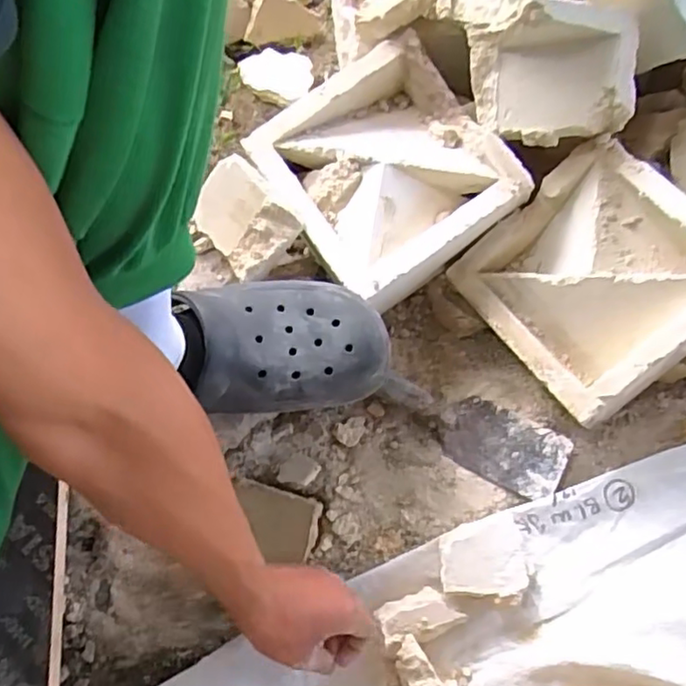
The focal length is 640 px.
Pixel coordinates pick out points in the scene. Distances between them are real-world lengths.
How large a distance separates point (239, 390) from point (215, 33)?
11.67 inches

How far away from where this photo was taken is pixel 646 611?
56.3cm

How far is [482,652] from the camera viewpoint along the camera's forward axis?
1.842ft

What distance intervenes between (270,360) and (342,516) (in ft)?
0.588

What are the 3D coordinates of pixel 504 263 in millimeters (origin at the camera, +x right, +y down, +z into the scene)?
(161, -79, 633)

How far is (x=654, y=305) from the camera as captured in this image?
56.5cm

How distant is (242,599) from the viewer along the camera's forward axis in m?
0.432

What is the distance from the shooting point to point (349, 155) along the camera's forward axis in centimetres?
60.9

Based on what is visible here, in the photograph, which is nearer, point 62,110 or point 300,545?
point 62,110

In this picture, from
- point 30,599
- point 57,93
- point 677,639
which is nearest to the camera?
point 57,93

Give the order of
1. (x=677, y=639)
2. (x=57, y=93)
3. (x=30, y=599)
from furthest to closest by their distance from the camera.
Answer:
(x=677, y=639)
(x=30, y=599)
(x=57, y=93)

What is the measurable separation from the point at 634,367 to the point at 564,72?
0.878 feet

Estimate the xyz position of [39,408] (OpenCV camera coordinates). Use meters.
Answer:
(-0.123, 0.027, 0.260)

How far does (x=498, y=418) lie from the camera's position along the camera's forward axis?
2.031 feet

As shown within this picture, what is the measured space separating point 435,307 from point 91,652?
1.518 feet

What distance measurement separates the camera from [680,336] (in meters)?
0.535

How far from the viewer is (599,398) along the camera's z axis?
0.555 meters

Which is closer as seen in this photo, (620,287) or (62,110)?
(62,110)

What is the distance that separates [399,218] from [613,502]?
33.5 centimetres

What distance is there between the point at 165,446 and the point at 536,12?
0.474 m

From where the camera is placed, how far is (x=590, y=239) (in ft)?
1.942

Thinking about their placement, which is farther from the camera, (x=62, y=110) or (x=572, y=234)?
(x=572, y=234)

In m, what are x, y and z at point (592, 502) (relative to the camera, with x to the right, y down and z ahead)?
(0.234, 0.150, 0.590)
